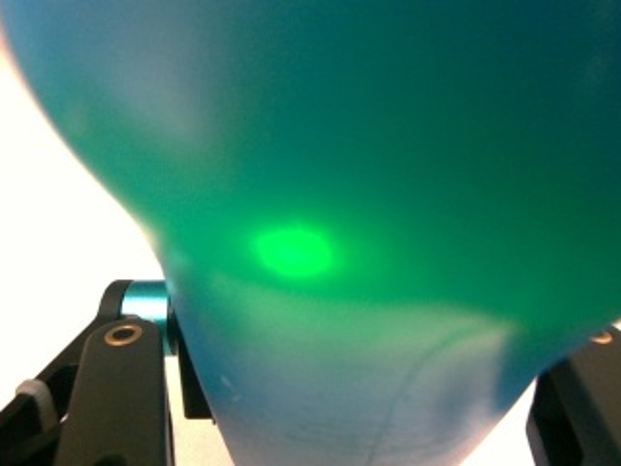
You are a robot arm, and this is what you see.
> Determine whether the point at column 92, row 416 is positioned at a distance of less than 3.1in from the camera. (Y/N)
Y
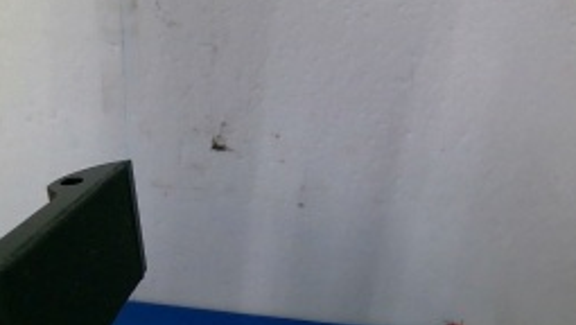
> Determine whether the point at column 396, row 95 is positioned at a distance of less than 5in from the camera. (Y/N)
N
